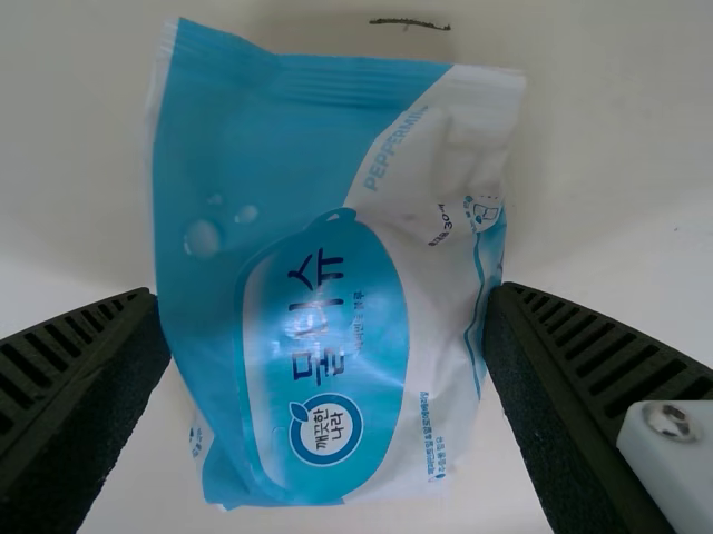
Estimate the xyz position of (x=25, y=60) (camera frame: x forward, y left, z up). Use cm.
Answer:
(12.3, 9.5, 5.7)

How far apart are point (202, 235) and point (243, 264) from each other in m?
0.011

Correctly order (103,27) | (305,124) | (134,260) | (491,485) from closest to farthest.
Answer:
(305,124) < (103,27) < (134,260) < (491,485)

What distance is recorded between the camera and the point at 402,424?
0.364 feet

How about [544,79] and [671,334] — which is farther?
[671,334]

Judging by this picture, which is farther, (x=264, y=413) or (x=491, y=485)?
(x=491, y=485)

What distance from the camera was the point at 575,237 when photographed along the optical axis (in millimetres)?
147

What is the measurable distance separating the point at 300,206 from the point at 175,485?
0.470 feet

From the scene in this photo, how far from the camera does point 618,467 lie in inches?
2.49

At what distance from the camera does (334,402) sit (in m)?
0.106

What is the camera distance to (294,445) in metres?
0.109

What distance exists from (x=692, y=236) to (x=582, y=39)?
7.8 centimetres

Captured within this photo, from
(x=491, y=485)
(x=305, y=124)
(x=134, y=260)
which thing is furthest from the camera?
(x=491, y=485)

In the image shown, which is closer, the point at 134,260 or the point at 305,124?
the point at 305,124

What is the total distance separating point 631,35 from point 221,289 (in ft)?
0.444

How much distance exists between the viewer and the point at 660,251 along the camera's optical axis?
0.149m

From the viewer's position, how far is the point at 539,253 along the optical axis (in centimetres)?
14.8

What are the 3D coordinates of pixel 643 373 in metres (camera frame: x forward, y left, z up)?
(0.076, -0.051, -0.020)

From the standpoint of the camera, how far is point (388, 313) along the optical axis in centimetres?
10.4

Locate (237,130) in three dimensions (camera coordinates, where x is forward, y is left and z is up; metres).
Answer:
(0.096, 0.026, 0.029)

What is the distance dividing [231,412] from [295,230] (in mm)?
48

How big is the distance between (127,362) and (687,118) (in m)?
0.172

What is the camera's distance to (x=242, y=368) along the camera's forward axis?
0.103 m
